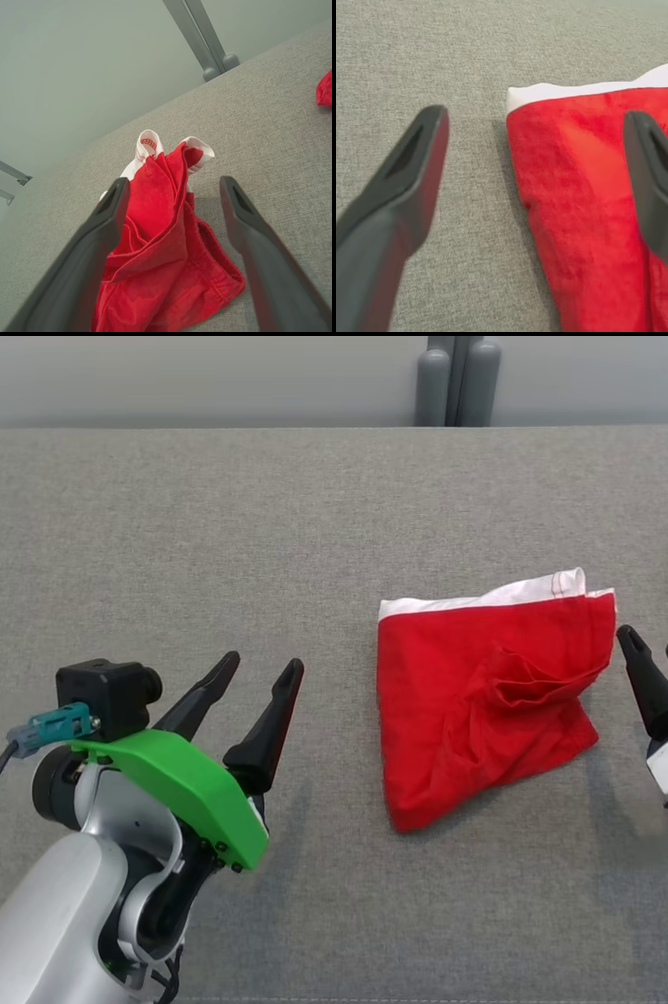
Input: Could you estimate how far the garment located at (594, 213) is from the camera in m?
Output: Approximately 0.222 m.
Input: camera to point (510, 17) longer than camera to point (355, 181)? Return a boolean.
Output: True
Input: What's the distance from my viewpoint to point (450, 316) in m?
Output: Approximately 0.207 m.
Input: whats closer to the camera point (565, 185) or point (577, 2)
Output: Point (565, 185).
